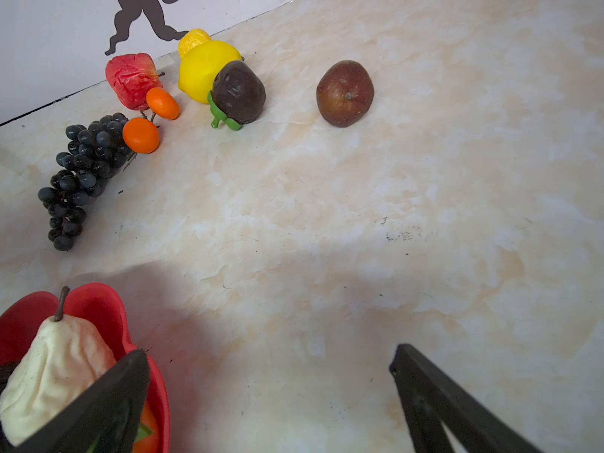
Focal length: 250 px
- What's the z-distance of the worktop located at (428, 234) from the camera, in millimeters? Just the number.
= 202
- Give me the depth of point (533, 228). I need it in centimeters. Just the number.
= 19.1
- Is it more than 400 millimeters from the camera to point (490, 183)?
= No.
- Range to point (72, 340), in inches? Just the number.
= 5.9
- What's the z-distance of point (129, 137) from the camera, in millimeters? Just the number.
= 294
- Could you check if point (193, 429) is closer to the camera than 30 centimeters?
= Yes.
